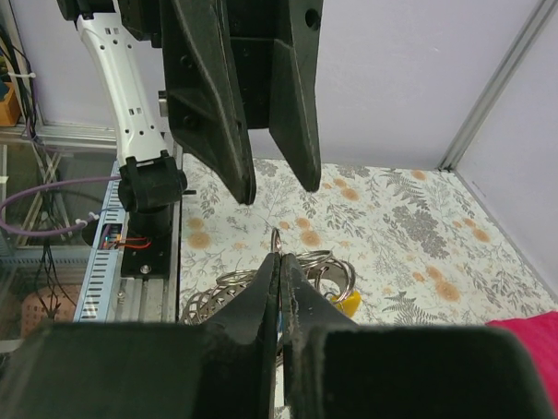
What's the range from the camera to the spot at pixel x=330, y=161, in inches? It's roughly 37.7 inches from the lens.
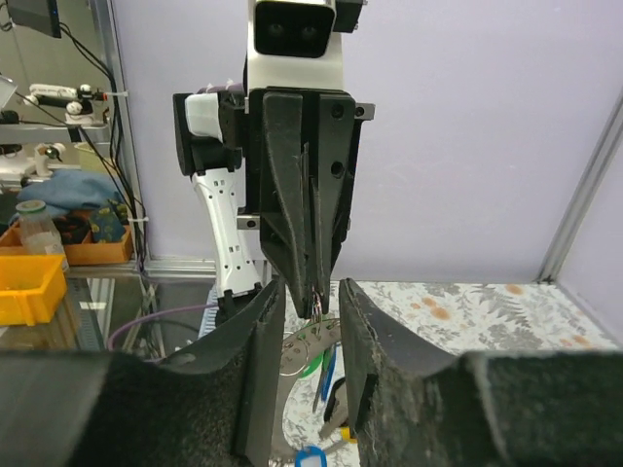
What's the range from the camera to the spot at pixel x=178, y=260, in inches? It's roughly 35.2 inches from the lens.
